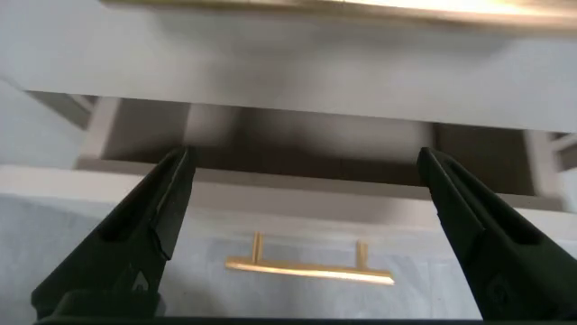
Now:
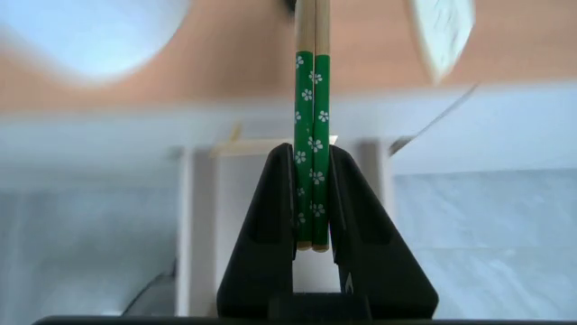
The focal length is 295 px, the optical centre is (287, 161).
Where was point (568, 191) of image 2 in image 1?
out of view
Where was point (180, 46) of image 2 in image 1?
out of view
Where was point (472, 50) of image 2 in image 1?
out of view
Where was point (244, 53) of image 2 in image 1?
out of view
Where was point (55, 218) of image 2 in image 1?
out of view
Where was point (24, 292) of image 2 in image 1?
out of view
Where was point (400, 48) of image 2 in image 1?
out of view
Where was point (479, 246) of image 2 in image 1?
out of view
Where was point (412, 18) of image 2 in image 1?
out of view
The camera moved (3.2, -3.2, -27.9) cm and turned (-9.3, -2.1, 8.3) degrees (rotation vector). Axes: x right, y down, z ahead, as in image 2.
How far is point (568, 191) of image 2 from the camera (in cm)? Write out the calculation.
In image 1: out of view, so can't triangulate
Estimated depth ≈ 87.6 cm
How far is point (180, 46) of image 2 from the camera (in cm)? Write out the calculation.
In image 1: out of view, so can't triangulate
Estimated depth ≈ 25.2 cm
